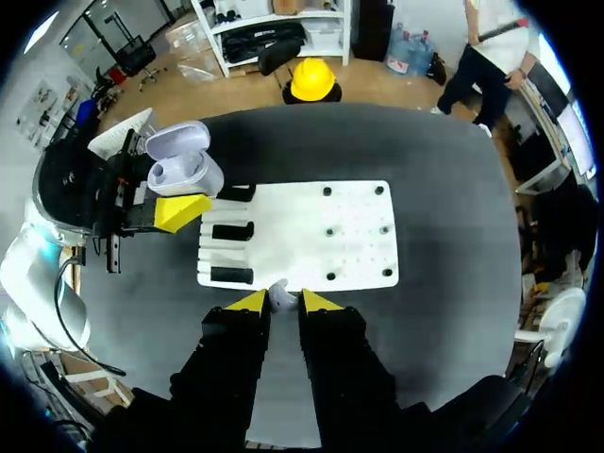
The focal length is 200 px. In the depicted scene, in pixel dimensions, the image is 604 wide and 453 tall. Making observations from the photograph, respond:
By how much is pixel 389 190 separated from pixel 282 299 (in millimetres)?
257

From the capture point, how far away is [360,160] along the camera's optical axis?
1.008 ft

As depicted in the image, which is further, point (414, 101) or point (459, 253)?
point (414, 101)

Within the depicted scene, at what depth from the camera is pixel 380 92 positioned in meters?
1.262

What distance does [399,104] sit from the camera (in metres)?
1.213

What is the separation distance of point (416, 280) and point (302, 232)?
0.190 metres

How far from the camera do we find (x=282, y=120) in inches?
13.71

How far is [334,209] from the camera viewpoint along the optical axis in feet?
0.929

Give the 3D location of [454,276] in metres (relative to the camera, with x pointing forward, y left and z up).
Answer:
(0.237, -0.267, -0.092)

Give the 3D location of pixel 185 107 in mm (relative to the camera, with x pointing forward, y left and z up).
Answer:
(1478, 998, 1068)

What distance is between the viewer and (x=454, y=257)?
24.5 centimetres

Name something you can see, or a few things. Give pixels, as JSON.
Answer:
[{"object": "pale earbud", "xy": [280, 295]}]

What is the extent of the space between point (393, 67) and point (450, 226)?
1.866 metres

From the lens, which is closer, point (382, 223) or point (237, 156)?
point (382, 223)

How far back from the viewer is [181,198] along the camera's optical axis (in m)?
0.116

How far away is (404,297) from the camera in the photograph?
24.3cm

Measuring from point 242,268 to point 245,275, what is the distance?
0.044ft

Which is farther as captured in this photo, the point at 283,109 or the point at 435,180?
the point at 283,109
